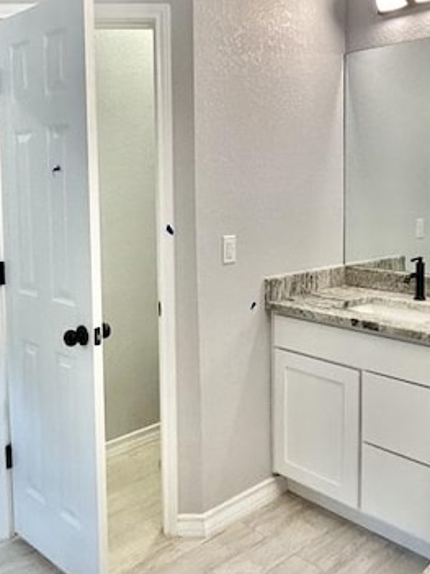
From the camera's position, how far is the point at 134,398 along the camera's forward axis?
3331mm

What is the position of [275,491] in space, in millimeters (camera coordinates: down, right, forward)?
(920, 294, 2743)

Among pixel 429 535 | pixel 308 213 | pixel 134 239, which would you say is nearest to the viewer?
pixel 429 535

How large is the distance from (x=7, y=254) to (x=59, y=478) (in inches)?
34.7

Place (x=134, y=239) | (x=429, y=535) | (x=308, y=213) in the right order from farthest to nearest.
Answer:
(x=134, y=239) > (x=308, y=213) > (x=429, y=535)

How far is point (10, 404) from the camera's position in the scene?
97.8 inches

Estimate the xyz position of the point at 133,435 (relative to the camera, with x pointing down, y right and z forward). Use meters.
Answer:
(0.80, -0.44, 3.34)

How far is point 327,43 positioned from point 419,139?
2.14 feet

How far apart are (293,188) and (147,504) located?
5.20 ft

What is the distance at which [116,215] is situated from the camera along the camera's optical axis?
123 inches

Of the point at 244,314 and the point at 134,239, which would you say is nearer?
the point at 244,314

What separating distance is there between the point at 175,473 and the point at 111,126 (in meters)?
1.75

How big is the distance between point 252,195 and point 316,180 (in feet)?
1.41

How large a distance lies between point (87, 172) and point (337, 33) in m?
1.59

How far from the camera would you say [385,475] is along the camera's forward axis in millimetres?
2272

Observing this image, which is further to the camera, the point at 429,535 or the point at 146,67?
the point at 146,67

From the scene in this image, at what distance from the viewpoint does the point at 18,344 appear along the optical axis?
2.39 m

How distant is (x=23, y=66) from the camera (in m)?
2.10

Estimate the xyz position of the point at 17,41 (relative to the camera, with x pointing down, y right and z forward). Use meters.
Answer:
(-0.92, -0.73, 2.11)

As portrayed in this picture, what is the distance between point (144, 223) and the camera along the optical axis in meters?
3.22

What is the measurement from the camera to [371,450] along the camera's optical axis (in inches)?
90.5

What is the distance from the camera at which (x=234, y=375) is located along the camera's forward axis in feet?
8.24

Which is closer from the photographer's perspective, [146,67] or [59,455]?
[59,455]
